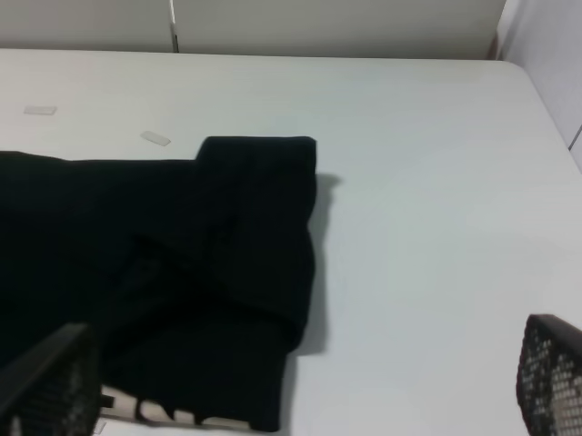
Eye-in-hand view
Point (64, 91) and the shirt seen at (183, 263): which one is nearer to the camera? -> the shirt seen at (183, 263)
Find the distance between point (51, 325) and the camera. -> 0.410 metres
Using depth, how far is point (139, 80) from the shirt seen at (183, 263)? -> 0.287 metres
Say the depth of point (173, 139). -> 0.571 metres
